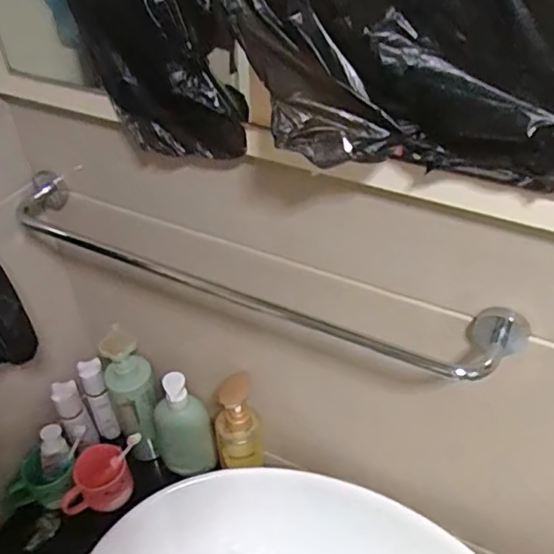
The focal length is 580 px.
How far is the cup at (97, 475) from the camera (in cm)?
85.2
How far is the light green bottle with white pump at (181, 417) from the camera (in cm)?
85.2
